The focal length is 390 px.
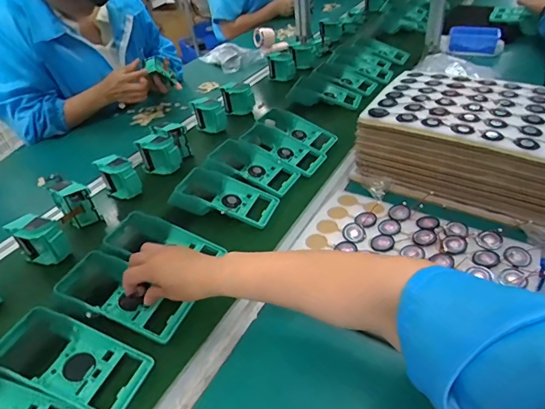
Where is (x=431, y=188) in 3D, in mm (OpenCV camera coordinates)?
(275, -27, 655)

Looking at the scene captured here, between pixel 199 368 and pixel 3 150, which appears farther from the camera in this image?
pixel 3 150

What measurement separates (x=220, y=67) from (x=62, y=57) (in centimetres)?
48.5

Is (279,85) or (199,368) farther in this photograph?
(279,85)

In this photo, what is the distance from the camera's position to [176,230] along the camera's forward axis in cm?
62.4

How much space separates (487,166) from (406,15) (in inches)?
46.84

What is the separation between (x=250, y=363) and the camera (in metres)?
0.472

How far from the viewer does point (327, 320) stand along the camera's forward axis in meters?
0.410

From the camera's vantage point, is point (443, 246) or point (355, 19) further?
point (355, 19)

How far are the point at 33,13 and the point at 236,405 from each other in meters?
0.984

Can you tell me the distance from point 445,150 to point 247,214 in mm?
342

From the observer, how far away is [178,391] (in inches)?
17.59

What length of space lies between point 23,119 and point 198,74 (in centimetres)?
53.5

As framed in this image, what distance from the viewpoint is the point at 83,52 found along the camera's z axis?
3.325 feet

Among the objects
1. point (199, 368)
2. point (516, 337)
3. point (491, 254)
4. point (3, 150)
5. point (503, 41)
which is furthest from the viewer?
point (3, 150)

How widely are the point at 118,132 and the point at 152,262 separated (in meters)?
0.654

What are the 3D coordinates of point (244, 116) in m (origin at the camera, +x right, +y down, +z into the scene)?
(-0.073, -0.230, 1.026)

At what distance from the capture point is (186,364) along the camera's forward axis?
486 mm

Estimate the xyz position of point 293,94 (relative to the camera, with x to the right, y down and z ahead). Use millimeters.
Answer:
(56, -277, 985)

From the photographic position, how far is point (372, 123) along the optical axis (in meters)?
0.656

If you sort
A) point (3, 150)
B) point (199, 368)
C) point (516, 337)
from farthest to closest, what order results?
point (3, 150)
point (199, 368)
point (516, 337)

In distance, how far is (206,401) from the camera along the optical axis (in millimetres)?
438

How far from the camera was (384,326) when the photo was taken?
38.9 cm
